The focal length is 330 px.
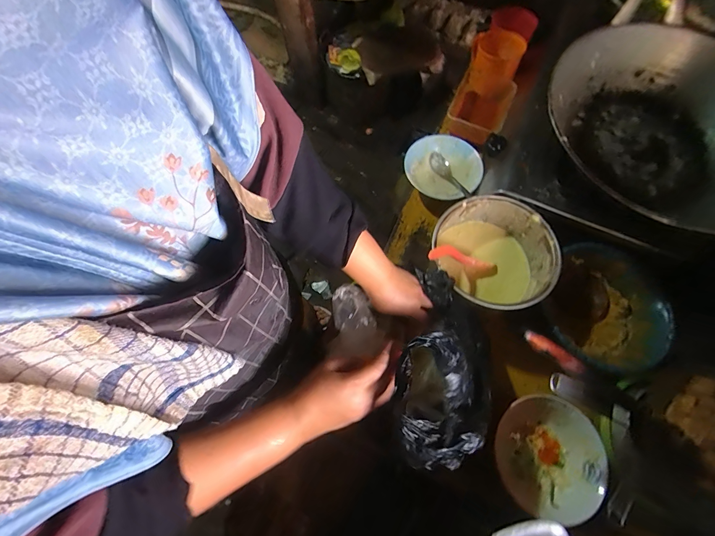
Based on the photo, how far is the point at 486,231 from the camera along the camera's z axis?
2.121 ft

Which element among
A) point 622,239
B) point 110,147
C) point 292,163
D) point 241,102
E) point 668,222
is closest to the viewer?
point 110,147

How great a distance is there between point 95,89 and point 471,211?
1.877 ft

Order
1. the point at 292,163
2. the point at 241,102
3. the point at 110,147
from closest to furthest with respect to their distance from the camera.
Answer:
the point at 110,147
the point at 241,102
the point at 292,163

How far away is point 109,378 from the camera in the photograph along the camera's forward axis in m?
0.195

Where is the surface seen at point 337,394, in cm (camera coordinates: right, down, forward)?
(-2.1, 13.6, 35.8)

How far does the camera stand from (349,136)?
1595 millimetres

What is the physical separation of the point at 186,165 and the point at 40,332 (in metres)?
0.103

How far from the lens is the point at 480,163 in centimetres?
67.6

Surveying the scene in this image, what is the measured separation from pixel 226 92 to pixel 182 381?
8.98 inches

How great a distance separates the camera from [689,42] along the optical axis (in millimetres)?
568

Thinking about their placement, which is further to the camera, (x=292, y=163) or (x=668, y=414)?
(x=668, y=414)

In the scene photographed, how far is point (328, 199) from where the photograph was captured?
1.317 feet

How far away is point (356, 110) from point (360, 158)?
0.705 ft

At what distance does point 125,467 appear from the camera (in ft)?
0.771

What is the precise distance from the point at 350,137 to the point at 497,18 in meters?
0.847

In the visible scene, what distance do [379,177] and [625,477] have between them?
131.2cm

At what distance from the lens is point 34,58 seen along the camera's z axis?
119 mm

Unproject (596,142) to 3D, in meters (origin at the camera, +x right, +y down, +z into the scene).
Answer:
(0.427, -0.224, 0.595)

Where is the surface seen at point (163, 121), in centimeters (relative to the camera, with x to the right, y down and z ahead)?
(-9.7, -7.4, 16.8)

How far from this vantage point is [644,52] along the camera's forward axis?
23.43 inches

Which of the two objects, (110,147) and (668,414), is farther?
(668,414)
